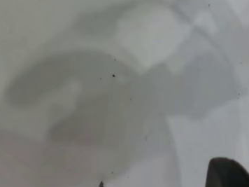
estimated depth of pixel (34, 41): 30.7cm
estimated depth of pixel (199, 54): 38.9cm
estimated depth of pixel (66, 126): 31.0cm
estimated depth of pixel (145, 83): 35.4cm
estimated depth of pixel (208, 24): 40.0cm
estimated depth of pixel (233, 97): 40.3cm
